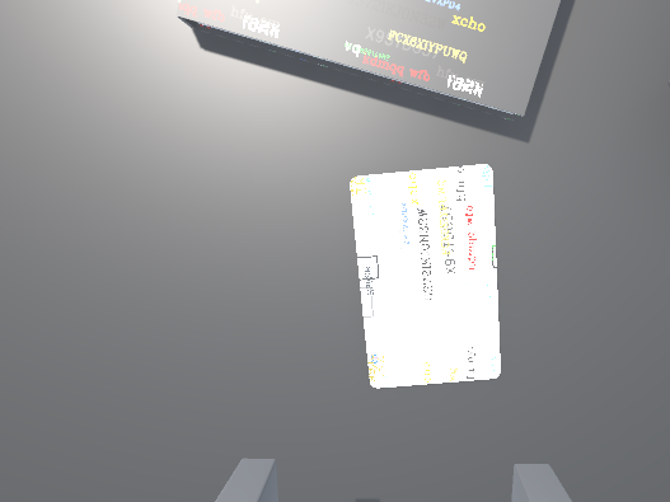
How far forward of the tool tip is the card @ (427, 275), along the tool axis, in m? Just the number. 0.084
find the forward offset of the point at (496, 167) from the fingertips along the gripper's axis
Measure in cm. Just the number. 8.6
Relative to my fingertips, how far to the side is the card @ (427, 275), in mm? 13 to the right
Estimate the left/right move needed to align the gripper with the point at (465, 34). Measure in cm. 2.3 to the right
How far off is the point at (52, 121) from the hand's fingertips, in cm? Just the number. 18.3
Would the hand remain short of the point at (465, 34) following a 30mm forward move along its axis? Yep
